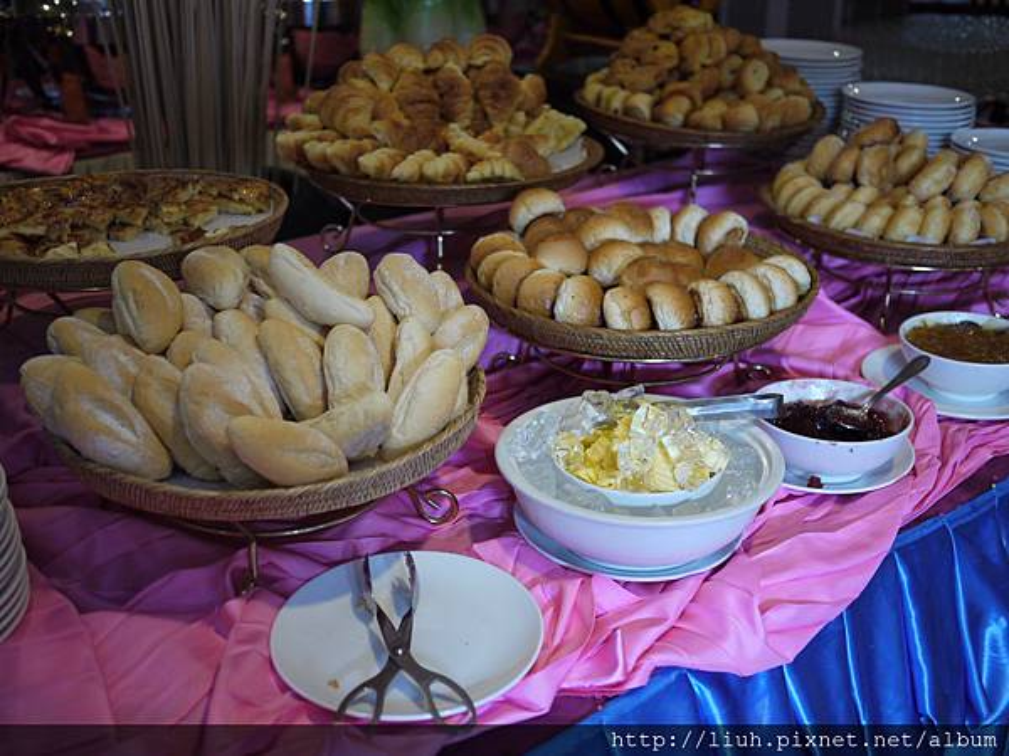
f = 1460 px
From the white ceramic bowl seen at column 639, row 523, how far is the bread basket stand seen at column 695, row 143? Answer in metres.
1.139 m.
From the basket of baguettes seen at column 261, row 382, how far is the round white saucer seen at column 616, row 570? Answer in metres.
0.386 m.
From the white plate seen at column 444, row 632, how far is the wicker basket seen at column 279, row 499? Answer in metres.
0.188 m.
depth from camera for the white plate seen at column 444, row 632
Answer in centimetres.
130.3 cm.
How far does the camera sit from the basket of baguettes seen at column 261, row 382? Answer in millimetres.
1386 mm.
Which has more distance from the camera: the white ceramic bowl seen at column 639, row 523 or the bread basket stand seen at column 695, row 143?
The bread basket stand.
